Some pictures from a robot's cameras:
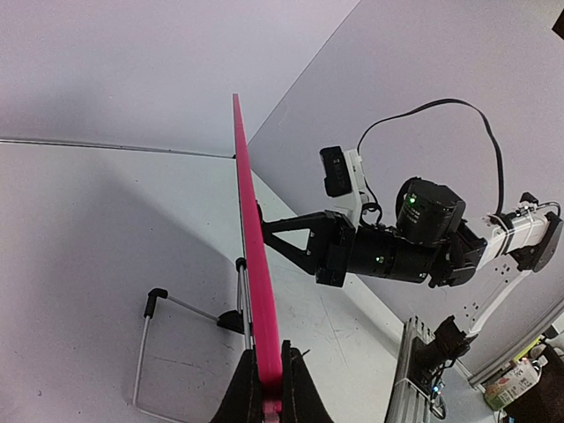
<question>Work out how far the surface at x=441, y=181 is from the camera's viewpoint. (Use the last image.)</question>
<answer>Close to 71.1 centimeters.</answer>
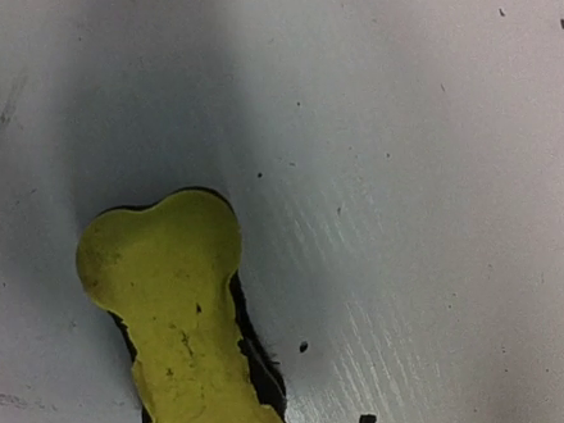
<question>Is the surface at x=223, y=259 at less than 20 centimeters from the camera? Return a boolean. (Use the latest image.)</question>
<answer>true</answer>
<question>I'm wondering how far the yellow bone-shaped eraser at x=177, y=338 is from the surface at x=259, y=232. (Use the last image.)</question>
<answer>Around 3.6 centimeters, point to point.</answer>
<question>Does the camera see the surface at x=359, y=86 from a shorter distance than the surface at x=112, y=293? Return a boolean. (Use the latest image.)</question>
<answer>false</answer>
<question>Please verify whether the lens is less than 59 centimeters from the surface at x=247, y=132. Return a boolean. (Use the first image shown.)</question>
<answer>false</answer>
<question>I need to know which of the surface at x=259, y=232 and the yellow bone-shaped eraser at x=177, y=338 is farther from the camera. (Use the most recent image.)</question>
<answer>the surface at x=259, y=232</answer>
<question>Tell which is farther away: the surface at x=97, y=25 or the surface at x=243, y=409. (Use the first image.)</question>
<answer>The surface at x=97, y=25, by depth.</answer>
